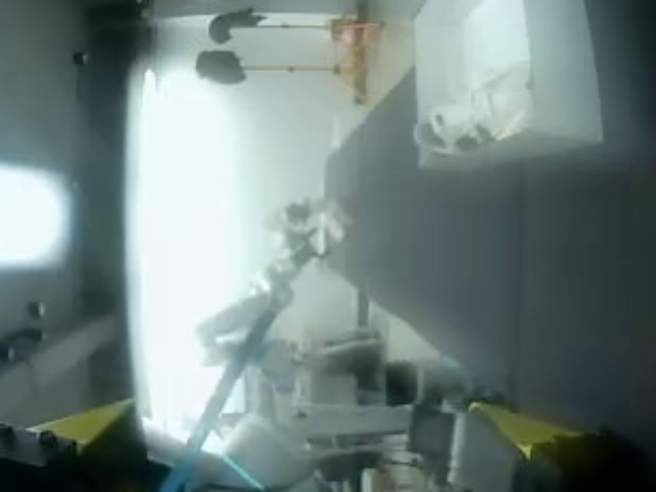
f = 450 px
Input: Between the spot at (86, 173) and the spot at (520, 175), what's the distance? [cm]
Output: About 496.8 cm.
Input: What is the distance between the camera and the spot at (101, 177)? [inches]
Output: About 179.1 in.
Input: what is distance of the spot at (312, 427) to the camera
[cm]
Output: About 211.4 cm.
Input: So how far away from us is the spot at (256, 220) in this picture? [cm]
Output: About 479.2 cm.
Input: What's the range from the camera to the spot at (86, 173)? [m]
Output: About 4.512 m.
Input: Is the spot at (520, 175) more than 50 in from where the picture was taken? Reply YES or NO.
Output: NO.
